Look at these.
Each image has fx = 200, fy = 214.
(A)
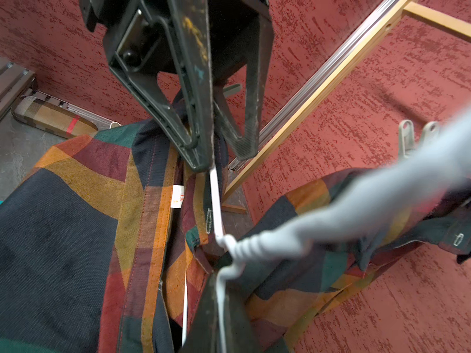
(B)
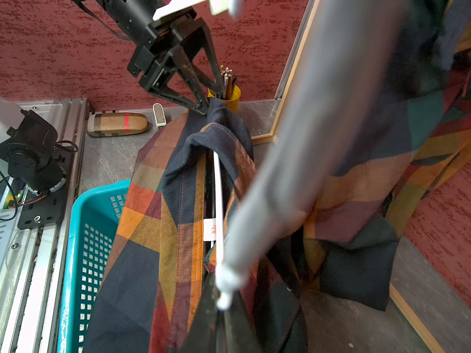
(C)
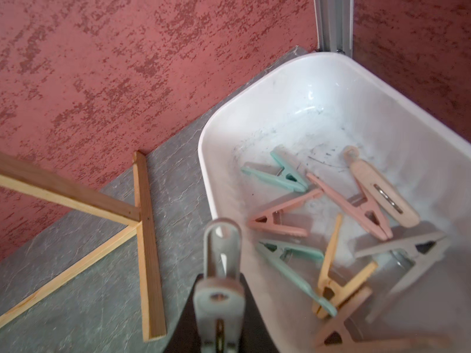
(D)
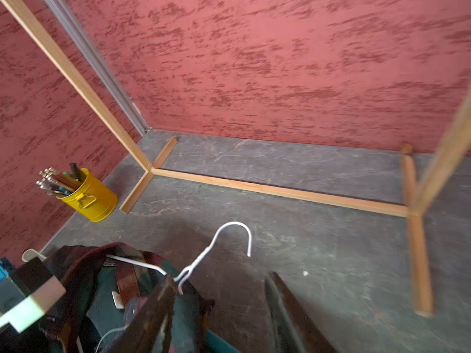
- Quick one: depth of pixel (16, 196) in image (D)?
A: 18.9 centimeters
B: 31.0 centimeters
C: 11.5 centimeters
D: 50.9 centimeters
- D
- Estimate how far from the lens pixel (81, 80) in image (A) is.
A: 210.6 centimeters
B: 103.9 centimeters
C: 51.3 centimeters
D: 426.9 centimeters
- C
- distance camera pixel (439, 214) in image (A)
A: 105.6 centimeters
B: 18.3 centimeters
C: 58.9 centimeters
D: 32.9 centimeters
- D
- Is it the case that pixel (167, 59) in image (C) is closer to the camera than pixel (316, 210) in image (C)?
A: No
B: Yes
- A
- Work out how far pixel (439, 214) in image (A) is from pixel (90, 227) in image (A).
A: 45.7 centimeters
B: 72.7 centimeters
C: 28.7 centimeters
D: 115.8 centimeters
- A
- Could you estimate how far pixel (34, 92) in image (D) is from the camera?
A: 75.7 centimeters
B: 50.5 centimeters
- B
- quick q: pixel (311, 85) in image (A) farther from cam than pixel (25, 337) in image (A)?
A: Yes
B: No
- A
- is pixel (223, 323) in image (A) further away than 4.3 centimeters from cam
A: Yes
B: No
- A
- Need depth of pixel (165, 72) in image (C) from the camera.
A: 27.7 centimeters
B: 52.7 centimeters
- A
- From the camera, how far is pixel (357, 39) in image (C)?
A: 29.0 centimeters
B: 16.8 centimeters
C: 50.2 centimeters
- A
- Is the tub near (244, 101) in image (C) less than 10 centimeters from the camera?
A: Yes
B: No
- B
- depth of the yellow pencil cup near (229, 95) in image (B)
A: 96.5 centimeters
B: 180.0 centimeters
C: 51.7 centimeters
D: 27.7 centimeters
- C
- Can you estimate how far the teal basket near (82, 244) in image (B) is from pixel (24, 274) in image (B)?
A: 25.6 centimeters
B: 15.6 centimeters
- B
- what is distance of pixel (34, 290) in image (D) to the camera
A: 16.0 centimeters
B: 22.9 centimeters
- A
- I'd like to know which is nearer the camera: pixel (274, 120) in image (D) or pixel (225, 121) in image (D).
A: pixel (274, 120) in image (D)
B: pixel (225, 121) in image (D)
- A
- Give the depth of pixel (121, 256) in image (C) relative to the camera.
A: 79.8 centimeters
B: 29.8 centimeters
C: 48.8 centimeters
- B
